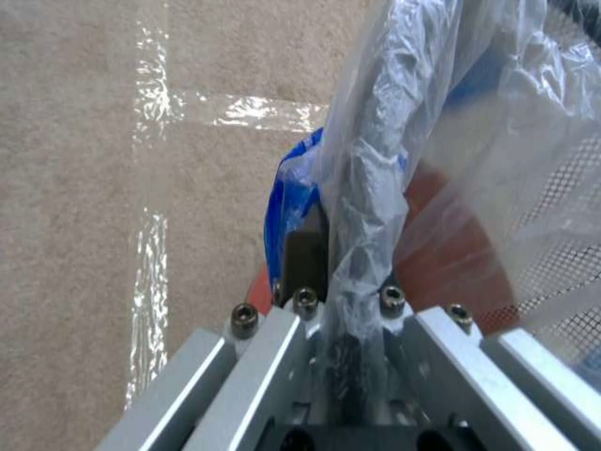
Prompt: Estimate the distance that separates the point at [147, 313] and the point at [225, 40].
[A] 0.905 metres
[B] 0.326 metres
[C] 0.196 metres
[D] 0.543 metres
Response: [B]

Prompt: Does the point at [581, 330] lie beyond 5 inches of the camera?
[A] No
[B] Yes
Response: [B]

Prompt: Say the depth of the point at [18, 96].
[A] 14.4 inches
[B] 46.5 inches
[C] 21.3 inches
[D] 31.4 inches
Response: [A]

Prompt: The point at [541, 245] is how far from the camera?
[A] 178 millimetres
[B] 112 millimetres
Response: [A]

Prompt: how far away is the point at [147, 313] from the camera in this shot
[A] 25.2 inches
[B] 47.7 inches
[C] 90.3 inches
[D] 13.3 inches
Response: [D]

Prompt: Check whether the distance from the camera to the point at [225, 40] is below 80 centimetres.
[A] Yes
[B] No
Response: [A]

